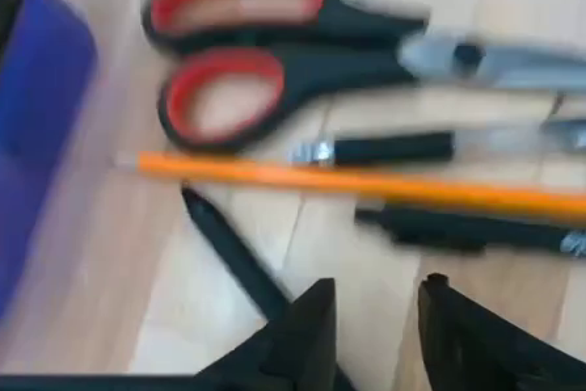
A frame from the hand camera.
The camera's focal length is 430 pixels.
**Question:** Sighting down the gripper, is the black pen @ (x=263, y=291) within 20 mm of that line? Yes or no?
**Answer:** no

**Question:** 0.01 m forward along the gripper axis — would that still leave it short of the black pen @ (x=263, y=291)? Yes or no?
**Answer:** yes

